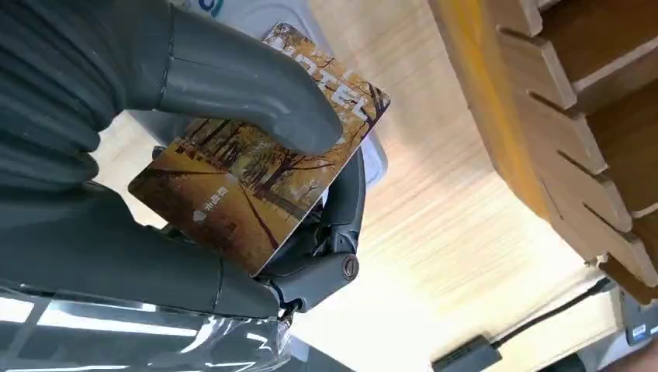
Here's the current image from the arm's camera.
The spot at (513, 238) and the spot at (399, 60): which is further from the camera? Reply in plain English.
I'd go with the spot at (513, 238).
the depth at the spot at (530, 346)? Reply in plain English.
The depth is 17.7 inches.
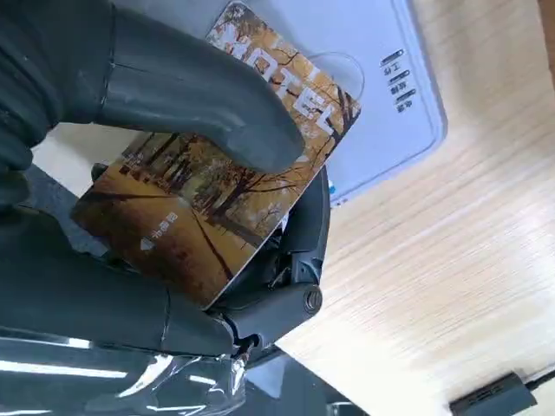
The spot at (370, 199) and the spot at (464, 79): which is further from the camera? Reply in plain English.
I'd go with the spot at (370, 199).
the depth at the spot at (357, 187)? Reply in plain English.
The depth is 6.5 inches.
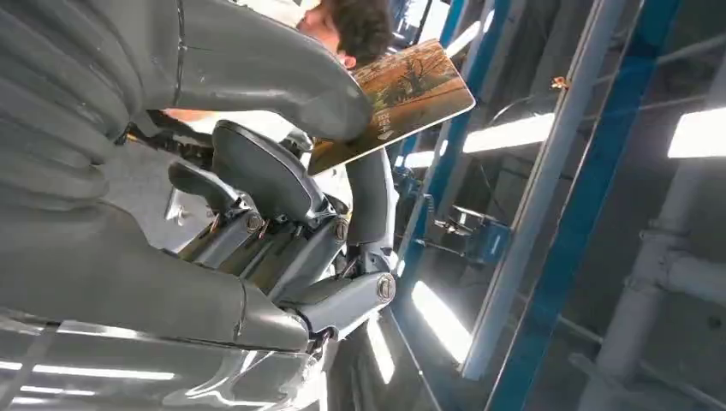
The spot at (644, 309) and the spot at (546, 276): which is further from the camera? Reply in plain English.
I'd go with the spot at (546, 276).
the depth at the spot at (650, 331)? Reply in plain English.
The depth is 71.0 inches.
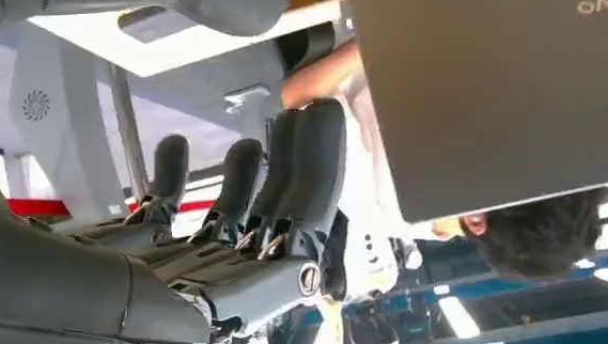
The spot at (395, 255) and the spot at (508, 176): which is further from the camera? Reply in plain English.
I'd go with the spot at (395, 255).
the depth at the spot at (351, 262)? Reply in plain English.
The depth is 81.0 inches.
